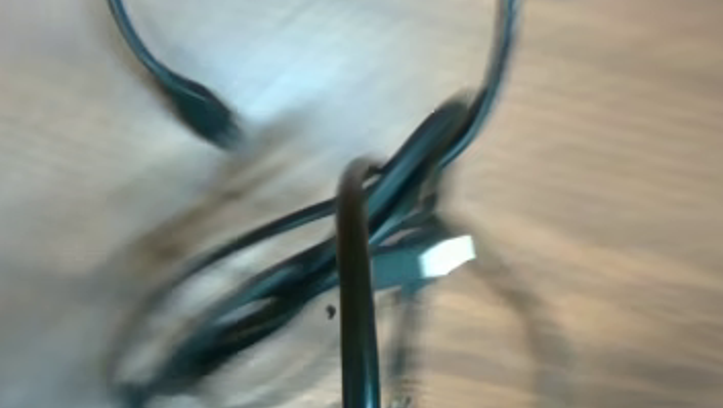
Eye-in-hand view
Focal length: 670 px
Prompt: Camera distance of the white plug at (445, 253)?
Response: Estimated at 32.0 centimetres.

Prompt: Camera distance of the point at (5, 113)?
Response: Estimated at 25.6 centimetres.

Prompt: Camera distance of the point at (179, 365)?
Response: Estimated at 28.5 centimetres.

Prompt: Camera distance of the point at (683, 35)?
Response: Estimated at 35.2 centimetres.

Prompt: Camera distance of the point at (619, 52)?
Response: Estimated at 34.1 centimetres.

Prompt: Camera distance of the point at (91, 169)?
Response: Estimated at 26.8 centimetres.

